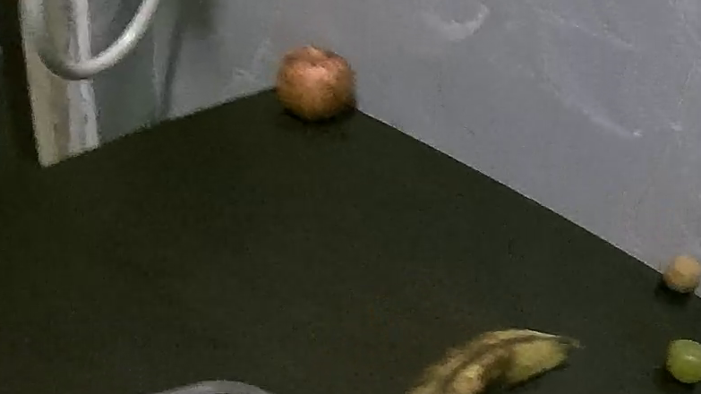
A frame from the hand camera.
Q: Looking from the bottom of the picture upward, is the small tan round fruit at (x=684, y=272) seen earlier than the spotted banana?
1. no
2. yes
A: 1. no
Q: If both were the same real size, which would look smaller in the photo: the spotted banana or the reddish apple?
1. the spotted banana
2. the reddish apple
A: 2. the reddish apple
Q: From the camera's view, would pushing the reddish apple on its right side make it slide toward the spotted banana?
1. no
2. yes
A: 1. no
Q: If a plate must go to the right of both the spotted banana and the small tan round fruit at (x=684, y=272) in the image, which one must it go beside, the small tan round fruit at (x=684, y=272) or the spotted banana?
1. the spotted banana
2. the small tan round fruit
A: 2. the small tan round fruit
Q: Would moving the small tan round fruit at (x=684, y=272) leftward in the camera view bring it horizontally closer to the reddish apple?
1. no
2. yes
A: 2. yes
